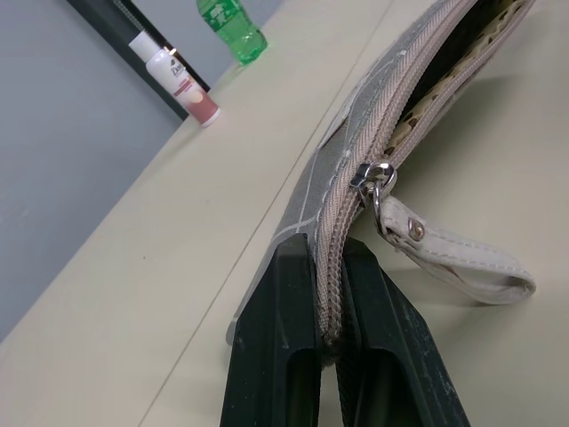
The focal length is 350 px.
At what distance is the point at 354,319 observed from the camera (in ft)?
0.208

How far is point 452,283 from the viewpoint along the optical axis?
3.78 inches

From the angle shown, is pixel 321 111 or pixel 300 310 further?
pixel 321 111

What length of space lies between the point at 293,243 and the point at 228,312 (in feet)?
0.463

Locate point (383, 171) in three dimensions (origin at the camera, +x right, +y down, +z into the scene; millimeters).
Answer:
(23, -10, 80)

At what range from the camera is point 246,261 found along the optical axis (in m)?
0.229

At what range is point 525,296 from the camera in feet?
0.363

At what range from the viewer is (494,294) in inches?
4.17

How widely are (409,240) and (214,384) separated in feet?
0.467

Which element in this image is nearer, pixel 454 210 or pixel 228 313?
pixel 454 210

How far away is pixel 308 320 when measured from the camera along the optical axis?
6.2 cm

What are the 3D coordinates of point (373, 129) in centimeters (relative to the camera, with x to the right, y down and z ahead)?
(2.3, -2.1, 8.9)

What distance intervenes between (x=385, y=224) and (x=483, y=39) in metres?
0.089

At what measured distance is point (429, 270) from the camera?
0.088 meters

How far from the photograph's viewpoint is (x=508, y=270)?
0.096 meters

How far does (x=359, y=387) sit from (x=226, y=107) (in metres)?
0.493

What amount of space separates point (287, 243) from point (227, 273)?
0.532 feet

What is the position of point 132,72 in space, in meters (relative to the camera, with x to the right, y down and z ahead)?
(-0.372, -0.349, 0.861)

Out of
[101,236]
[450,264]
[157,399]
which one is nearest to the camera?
[450,264]

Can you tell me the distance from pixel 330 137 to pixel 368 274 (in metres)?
0.065

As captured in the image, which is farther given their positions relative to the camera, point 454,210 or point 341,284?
point 454,210

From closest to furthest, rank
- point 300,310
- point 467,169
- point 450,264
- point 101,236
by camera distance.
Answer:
point 300,310, point 450,264, point 467,169, point 101,236

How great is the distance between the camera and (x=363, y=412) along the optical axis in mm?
64
